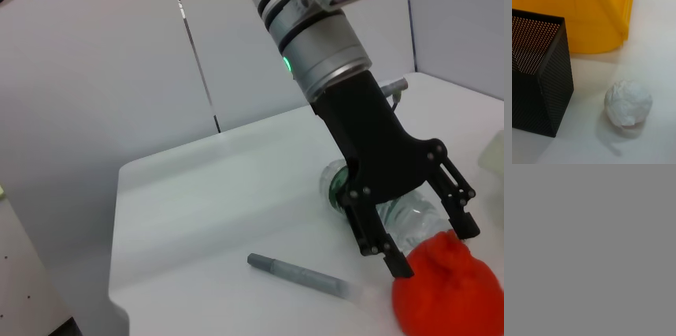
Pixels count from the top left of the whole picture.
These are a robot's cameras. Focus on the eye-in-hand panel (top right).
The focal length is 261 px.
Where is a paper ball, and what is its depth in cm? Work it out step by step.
Location: (628, 103)
Edges: (607, 91), (645, 118)
Span in pixels = √((645 − 607)² + (118 − 91)²) = 47 px
Actual span ≈ 5.0 cm
Depth = focal length × actual span ÷ span in pixels = 261 × 5.0 ÷ 47 = 27.8 cm
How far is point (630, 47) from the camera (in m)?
0.369
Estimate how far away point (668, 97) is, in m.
0.318
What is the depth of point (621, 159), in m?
0.275
